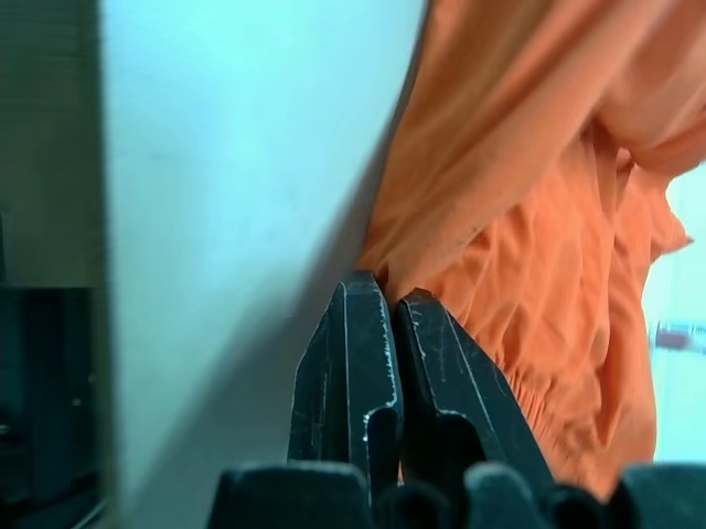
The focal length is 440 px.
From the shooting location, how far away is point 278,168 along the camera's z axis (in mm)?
97

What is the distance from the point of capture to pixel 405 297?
0.269 feet

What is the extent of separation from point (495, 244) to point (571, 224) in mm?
59

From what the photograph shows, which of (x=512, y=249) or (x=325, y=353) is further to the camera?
(x=512, y=249)

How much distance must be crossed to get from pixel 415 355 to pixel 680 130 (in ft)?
0.648

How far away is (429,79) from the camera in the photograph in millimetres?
116

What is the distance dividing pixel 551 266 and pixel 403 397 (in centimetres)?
9.6

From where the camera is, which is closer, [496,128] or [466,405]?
[466,405]

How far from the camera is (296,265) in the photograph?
102 mm

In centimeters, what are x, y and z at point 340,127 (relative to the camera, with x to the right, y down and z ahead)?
(-0.2, -3.4, 11.0)

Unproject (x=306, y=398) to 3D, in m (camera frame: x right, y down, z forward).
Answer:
(-0.006, 0.019, 0.063)

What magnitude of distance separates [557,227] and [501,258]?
1.65 inches

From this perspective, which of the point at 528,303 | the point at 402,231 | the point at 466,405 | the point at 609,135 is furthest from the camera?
the point at 609,135

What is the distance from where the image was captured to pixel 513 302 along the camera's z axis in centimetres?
12.4

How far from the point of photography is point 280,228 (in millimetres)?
99

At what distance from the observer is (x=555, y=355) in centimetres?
14.0

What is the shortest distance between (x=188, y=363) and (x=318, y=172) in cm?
5.2

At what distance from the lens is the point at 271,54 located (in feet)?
0.303

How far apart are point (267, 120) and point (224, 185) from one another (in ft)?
0.059

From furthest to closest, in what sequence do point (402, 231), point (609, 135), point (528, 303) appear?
point (609, 135)
point (528, 303)
point (402, 231)

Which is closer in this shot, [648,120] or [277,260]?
[277,260]

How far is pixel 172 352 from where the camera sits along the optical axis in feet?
0.271

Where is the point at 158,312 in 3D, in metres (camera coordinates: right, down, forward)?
(-0.035, 0.009, 0.080)
